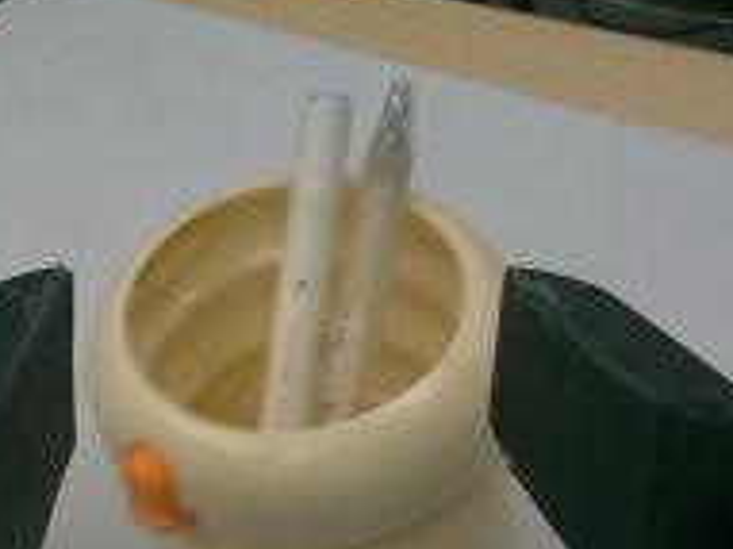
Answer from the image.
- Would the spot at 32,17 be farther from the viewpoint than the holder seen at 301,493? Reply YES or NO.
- YES
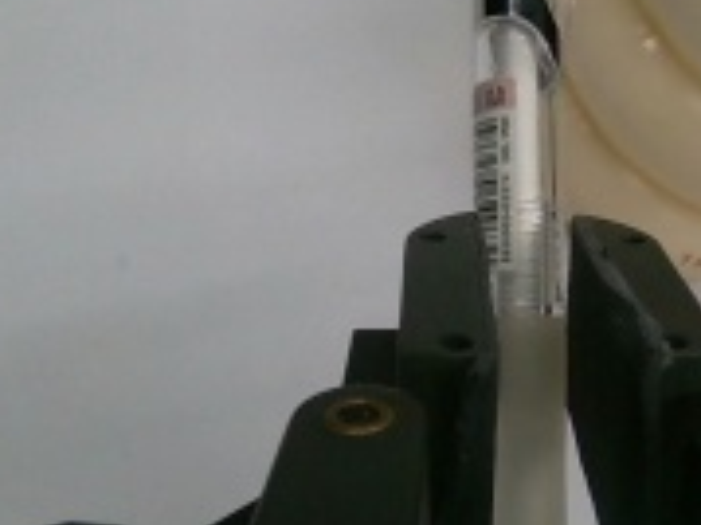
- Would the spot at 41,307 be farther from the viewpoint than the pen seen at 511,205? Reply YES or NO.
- YES
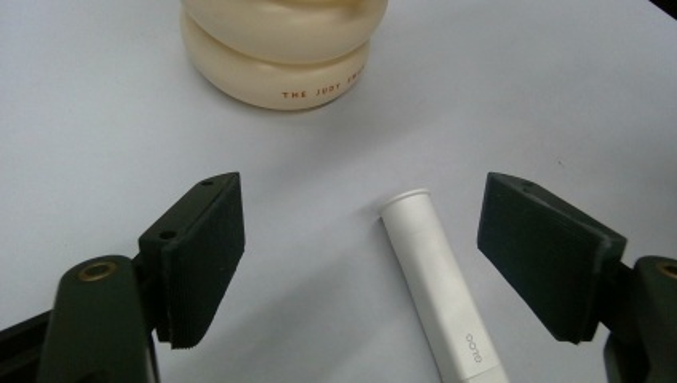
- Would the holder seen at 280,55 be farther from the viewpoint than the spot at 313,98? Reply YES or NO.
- NO
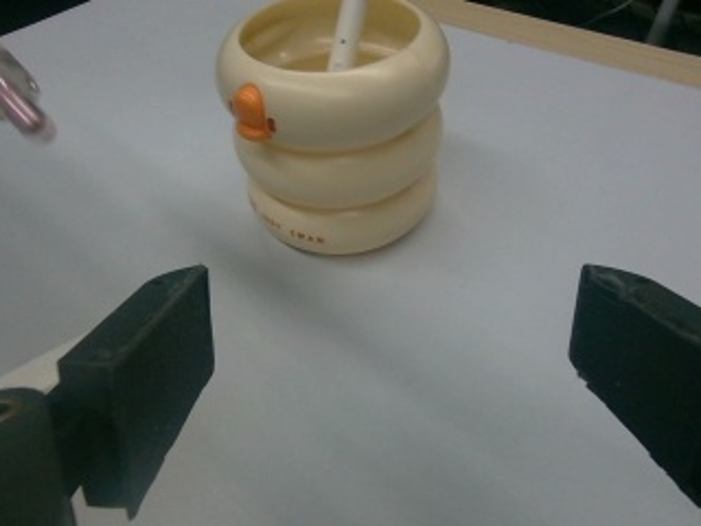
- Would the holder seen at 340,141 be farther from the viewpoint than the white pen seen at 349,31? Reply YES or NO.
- NO
